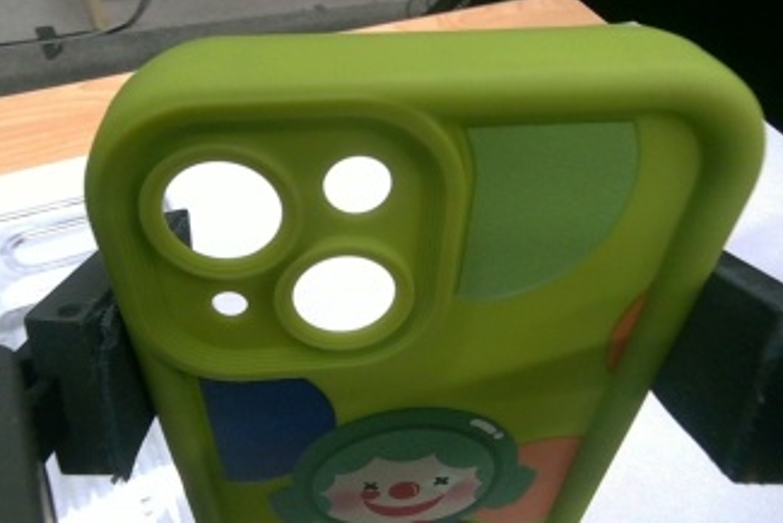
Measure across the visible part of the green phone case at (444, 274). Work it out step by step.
Physical size ≈ 8.3 cm
Endpoints: (109, 274), (709, 274)
Apparent size = 709 - 109 = 600 px
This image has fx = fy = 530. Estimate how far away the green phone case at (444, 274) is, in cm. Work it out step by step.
Distance from the camera = focal length * physical size / apparent size = 530 * 8.3 / 600 = 7.3 cm
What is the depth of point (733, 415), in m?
0.074
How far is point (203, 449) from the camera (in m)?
0.089
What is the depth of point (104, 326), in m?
0.072
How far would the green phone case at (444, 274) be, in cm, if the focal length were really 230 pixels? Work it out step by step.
Distance from the camera = focal length * physical size / apparent size = 230 * 8.3 / 600 = 3.2 cm
